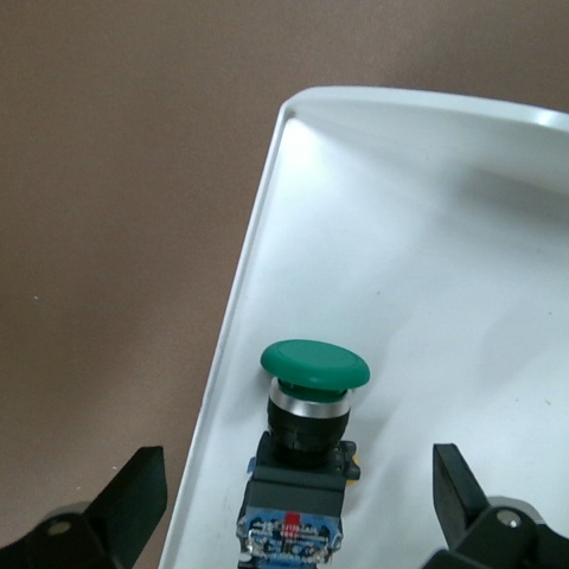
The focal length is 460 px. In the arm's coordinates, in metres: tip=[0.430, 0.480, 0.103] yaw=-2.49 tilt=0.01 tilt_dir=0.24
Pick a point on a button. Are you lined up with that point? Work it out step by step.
Button: pixel (308, 403)
Where the gripper would land: (298, 453)
Error right in the image ≈ 0.005 m
Error up in the image ≈ 0.023 m
Image right, in the arm's axes = (cos(yaw), sin(yaw)) = (cos(-2.49), sin(-2.49)) = (-0.795, -0.606)
Image up, in the arm's axes = (-sin(yaw), cos(yaw)) = (0.606, -0.795)
Move = error right × image right + error up × image up = 0.005 × (-0.795, -0.606) + 0.023 × (0.606, -0.795) = (0.010, -0.021) m
Goal = tip + move = (0.430, 0.480) + (0.010, -0.021) = (0.440, 0.459) m
Distance to move = √(0.010² + (-0.021)²) = 0.023 m
Lined up (within 0.02 m)? 0.023 ≥ 0.02, so no
